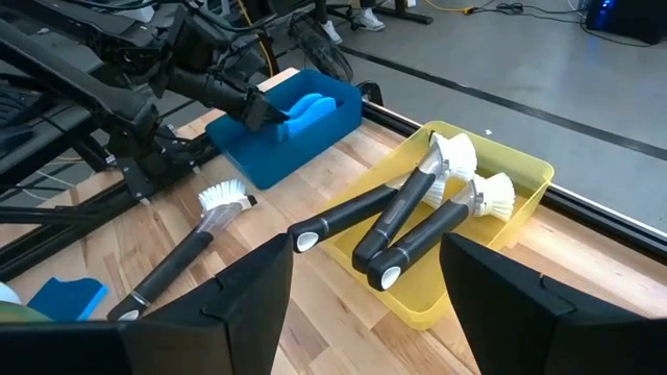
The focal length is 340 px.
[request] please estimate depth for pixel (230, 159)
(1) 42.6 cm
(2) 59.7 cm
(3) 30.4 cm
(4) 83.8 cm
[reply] (2) 59.7 cm
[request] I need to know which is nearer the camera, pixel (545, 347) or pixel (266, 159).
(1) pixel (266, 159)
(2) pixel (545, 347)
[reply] (2) pixel (545, 347)
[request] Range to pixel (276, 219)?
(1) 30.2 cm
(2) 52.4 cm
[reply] (2) 52.4 cm
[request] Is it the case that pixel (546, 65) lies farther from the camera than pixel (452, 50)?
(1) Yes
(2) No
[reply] (2) No
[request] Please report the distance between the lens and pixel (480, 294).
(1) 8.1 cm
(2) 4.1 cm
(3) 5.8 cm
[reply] (1) 8.1 cm
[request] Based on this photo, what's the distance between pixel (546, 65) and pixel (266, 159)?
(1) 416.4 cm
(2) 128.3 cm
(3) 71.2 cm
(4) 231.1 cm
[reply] (4) 231.1 cm
